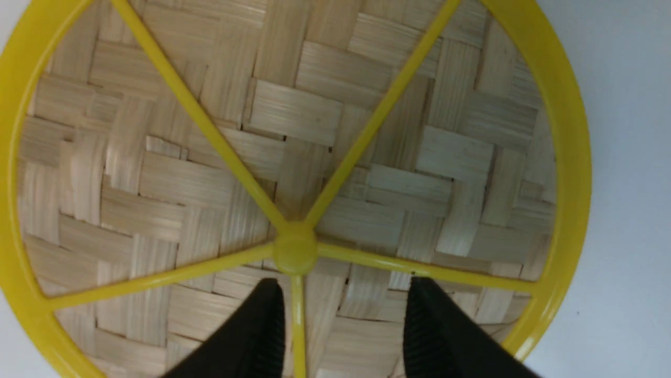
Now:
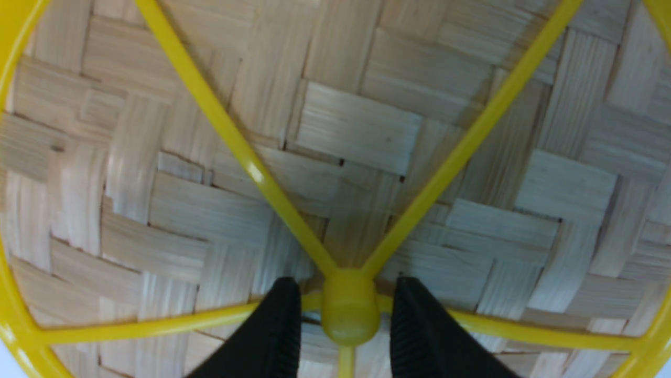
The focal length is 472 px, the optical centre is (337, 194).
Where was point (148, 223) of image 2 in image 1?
[138, 194]
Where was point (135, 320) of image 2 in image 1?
[127, 279]
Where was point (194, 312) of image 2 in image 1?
[175, 267]
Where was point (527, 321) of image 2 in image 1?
[437, 264]
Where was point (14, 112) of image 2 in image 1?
[34, 114]
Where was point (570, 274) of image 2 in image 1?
[467, 223]
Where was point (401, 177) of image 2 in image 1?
[330, 148]
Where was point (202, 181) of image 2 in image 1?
[180, 157]
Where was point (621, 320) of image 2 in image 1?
[517, 265]
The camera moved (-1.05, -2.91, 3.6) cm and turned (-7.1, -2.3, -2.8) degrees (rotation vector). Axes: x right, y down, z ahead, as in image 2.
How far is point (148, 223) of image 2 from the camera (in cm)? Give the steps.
Match in image 1: (138, 194)
Lens distortion: small
Without the rotation = (138, 194) rotated by (7.1, 2.3, 2.8) degrees = (160, 126)
Parallax in y = 126 − 223 = -97 px
Pixels from centre = 126 − 194 = -68 px
Depth = (focal length × move down − pixels from centre × move ahead) ÷ parallax = (472 × (-2.91) − (-68) × 3.6) ÷ (-97) = (-1373.52 − (-244.8)) ÷ (-97) = -1128.72 ÷ (-97) = 11.6 cm
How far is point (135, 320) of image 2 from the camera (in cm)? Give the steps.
Match in image 1: (127, 279)
Lens distortion: small
Without the rotation = (127, 279) rotated by (7.1, 2.3, 2.8) degrees = (150, 209)
Parallax in y = 209 − 320 = -111 px
Pixels from centre = 209 − 194 = 15 px
Depth = (focal length × move down − pixels from centre × move ahead) ÷ parallax = (472 × (-2.91) − 15 × 3.6) ÷ (-111) = (-1373.52 − 54) ÷ (-111) = -1427.52 ÷ (-111) = 12.9 cm
